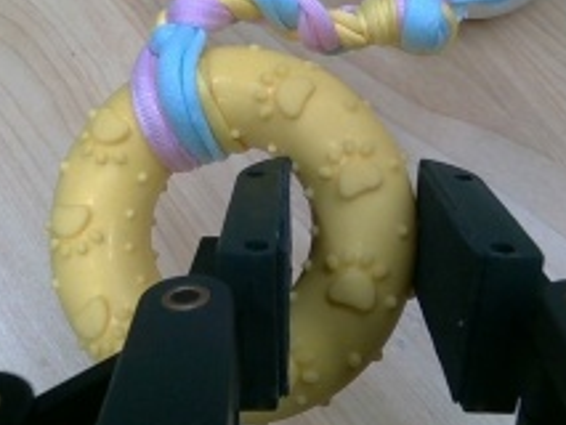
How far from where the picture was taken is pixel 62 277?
0.100 metres

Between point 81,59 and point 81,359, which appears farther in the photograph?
point 81,59

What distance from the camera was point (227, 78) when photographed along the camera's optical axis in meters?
0.097

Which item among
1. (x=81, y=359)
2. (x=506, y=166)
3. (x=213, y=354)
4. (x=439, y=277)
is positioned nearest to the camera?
(x=213, y=354)

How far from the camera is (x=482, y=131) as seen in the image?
0.670 ft

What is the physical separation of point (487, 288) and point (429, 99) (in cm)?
14.7

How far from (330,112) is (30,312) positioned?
5.12 inches

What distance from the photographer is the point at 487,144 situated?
20.2 centimetres

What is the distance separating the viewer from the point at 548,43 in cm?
21.7

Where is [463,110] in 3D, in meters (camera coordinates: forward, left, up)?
(0.207, -0.066, 0.037)

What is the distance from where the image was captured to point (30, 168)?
196mm

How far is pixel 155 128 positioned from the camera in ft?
0.320

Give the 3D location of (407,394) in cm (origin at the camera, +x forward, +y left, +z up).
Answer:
(17.6, -3.8, -5.5)

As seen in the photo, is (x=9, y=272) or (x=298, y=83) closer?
(x=298, y=83)

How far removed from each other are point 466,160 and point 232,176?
8.2 centimetres

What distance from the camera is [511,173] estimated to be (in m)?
0.199

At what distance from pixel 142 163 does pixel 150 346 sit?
4.5 cm
